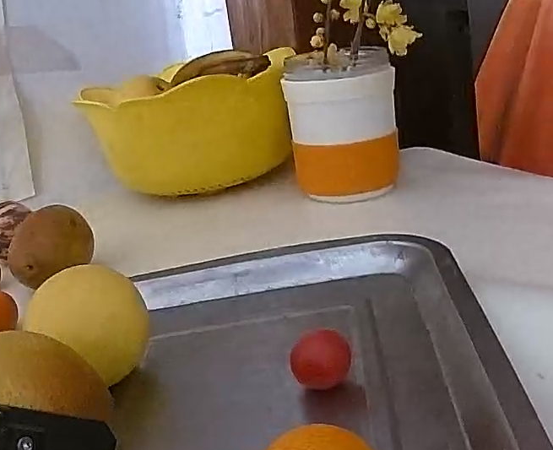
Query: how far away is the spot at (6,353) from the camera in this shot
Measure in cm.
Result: About 18.3 centimeters
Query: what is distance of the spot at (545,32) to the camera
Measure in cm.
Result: About 67.0 centimeters
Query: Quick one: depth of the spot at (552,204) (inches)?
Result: About 16.1 inches
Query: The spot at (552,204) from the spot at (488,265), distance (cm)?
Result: About 11.2 centimeters
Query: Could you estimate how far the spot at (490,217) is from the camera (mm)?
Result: About 401 millimeters
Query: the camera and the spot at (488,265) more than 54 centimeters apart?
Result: No
